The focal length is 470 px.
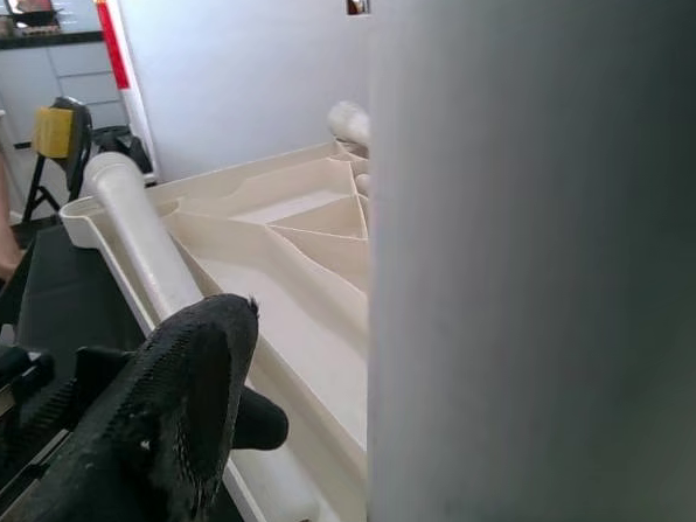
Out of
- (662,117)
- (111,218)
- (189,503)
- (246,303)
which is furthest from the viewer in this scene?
(111,218)

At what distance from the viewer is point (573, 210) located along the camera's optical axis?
0.05 meters

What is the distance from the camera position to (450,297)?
61 millimetres

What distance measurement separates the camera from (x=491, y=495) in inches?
2.52

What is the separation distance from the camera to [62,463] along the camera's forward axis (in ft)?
0.18

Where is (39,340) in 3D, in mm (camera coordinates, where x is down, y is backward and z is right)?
(55, -324, -214)

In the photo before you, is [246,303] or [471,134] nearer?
[471,134]

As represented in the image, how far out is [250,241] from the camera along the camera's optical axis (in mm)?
375

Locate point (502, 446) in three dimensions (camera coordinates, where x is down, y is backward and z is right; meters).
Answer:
(0.024, -0.061, 0.020)

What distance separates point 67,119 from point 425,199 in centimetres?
101.1

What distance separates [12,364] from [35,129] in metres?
1.02

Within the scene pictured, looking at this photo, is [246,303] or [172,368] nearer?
[172,368]

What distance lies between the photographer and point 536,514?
64 millimetres

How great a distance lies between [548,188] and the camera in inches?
2.01

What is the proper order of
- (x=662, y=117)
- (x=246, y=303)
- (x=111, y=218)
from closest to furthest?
(x=662, y=117) → (x=246, y=303) → (x=111, y=218)

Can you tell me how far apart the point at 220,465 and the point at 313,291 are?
240 millimetres

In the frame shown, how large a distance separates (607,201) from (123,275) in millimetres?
331

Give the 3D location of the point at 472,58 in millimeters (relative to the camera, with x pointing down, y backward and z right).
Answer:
(-23, -53, 14)

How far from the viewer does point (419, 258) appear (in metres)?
0.06

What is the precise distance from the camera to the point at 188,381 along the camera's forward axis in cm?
6.9

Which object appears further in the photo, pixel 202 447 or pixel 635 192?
pixel 202 447
